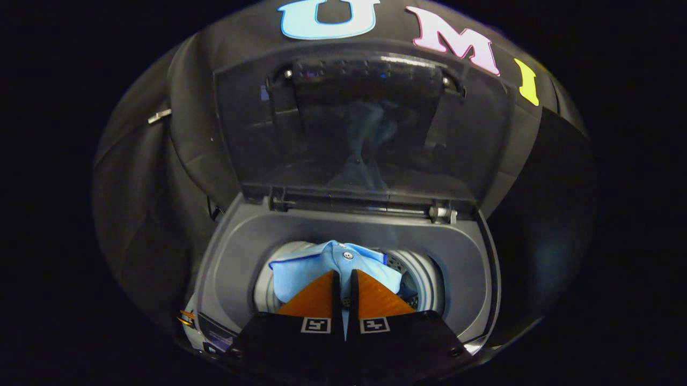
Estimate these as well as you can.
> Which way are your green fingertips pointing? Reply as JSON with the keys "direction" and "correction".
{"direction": "away from you, toward the cloth", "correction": "the fingertips are orange, not green"}
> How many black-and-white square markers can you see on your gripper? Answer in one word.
Two
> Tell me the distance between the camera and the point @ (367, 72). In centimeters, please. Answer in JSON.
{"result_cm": 11.8}
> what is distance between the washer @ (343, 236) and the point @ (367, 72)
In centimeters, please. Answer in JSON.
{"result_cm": 22.5}
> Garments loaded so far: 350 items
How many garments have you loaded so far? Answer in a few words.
350 items
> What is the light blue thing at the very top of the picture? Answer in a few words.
A letter U
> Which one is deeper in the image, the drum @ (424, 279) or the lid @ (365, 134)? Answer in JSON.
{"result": "drum"}
